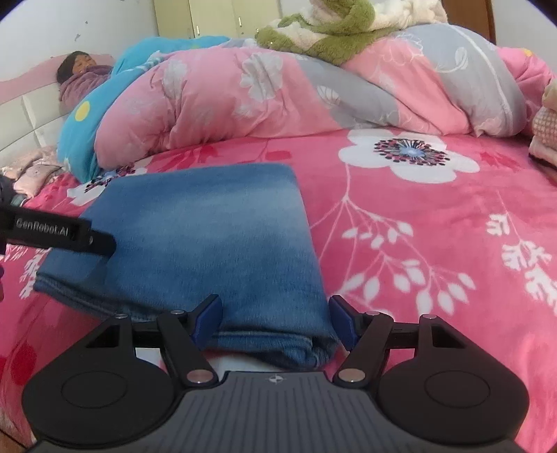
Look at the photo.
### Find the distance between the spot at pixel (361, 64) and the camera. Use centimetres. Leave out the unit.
35.6

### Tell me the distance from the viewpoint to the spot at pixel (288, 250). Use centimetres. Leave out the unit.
16.2

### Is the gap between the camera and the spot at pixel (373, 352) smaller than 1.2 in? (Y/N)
N

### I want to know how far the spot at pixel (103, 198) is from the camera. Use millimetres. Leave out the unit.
226

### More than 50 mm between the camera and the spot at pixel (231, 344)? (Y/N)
Y

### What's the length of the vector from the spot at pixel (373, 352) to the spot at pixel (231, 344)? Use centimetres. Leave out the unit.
7.9

